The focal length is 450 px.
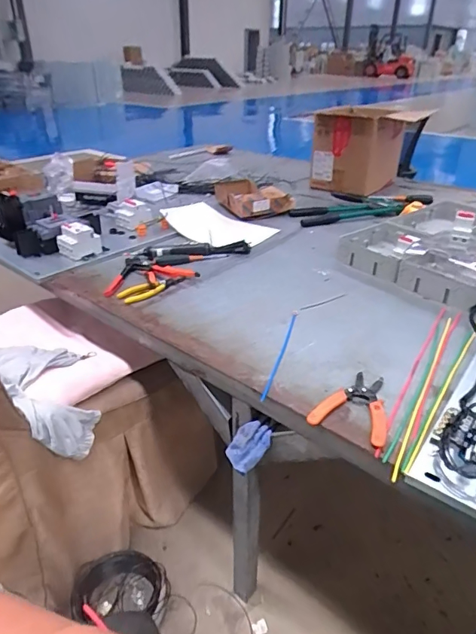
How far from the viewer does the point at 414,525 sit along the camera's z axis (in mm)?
1189

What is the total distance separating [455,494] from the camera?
1.762 feet

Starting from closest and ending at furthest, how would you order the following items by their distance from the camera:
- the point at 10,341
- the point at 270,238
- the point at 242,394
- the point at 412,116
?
1. the point at 242,394
2. the point at 10,341
3. the point at 270,238
4. the point at 412,116

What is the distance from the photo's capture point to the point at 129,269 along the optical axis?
1018 millimetres

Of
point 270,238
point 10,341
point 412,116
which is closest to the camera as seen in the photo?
point 10,341

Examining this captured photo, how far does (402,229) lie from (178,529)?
973mm

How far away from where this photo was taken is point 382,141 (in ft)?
5.27

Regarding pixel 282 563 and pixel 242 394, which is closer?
pixel 242 394

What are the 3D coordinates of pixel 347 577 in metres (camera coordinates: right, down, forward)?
(0.259, 0.616, 1.076)

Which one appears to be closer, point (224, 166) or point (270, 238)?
point (270, 238)

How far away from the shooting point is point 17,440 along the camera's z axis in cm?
80.9

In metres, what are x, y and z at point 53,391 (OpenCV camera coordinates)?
(-0.367, 0.147, 0.902)

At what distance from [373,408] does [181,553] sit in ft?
2.40

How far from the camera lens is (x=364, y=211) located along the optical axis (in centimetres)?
141.1

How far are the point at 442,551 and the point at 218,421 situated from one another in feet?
2.46

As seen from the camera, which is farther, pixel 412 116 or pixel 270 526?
pixel 412 116

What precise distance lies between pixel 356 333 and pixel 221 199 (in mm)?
778

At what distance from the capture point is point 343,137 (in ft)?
5.12

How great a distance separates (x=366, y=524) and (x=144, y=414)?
659 mm

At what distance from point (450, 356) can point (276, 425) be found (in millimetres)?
318

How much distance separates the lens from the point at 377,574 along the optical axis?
108.4 cm

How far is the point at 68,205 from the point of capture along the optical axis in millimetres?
1434

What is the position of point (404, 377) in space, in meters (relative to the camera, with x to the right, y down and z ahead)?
(0.268, 0.097, 0.730)
